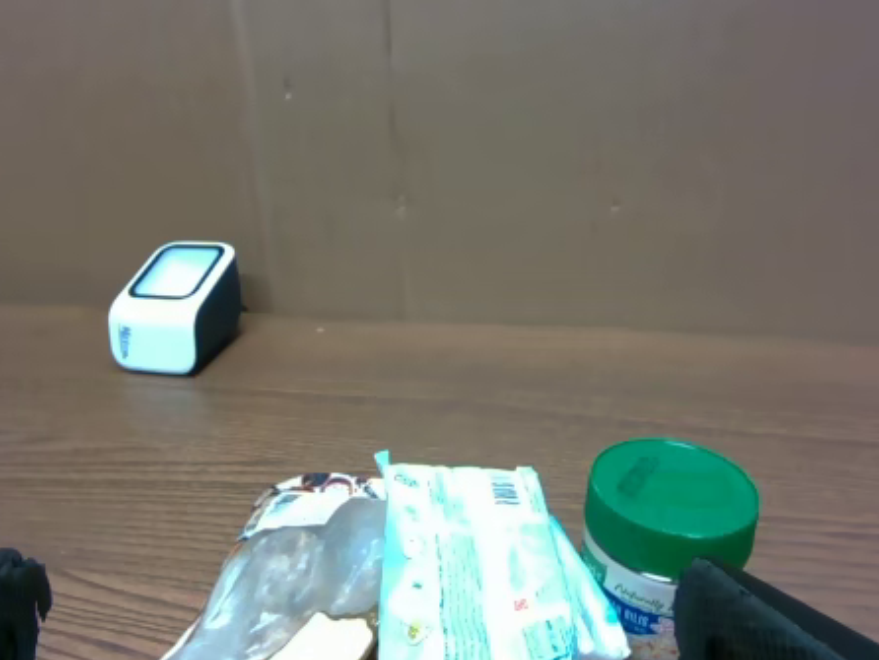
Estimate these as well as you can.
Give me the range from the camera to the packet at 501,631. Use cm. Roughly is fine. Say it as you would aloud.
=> Twenty-three centimetres.
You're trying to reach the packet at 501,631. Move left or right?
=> Right.
